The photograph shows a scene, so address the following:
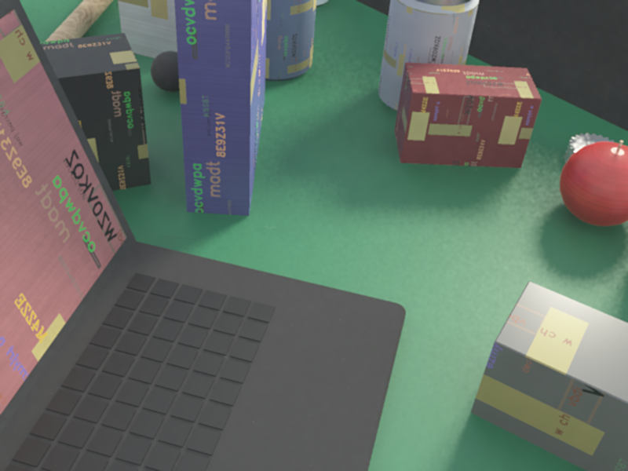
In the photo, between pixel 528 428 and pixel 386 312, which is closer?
pixel 528 428

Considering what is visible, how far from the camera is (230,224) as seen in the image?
638 mm

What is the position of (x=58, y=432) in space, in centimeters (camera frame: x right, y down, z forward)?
(-15.7, 12.1, 46.1)

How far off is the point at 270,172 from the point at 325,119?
0.358 ft

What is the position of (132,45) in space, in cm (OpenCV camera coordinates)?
(-20.4, -21.4, 84.4)

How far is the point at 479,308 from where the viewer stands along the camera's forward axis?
22.91 inches

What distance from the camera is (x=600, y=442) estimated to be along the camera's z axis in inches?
18.06

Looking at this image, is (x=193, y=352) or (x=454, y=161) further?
(x=454, y=161)

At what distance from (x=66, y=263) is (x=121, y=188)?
0.156 metres

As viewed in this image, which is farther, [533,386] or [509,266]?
[509,266]

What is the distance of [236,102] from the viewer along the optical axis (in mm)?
574

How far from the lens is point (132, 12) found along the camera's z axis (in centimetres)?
81.7

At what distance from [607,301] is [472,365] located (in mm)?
140

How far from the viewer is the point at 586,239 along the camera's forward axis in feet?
2.147

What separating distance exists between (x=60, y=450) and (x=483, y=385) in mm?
266

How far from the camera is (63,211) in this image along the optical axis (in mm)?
519

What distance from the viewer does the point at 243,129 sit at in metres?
0.590
